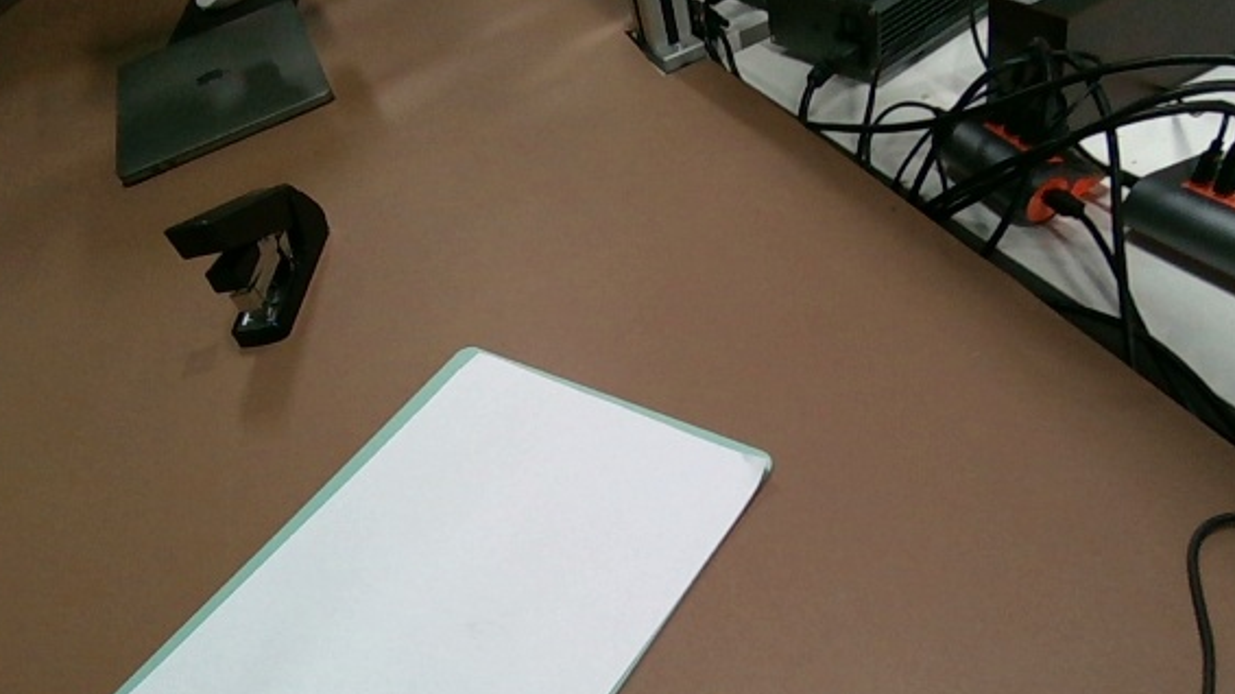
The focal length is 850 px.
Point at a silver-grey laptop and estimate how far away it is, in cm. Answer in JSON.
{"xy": [241, 77], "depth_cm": 87.2}
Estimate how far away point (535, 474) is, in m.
0.445
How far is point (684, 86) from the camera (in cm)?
68.7
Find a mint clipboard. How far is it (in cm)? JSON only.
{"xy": [478, 579], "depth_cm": 40.9}
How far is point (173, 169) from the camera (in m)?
0.789
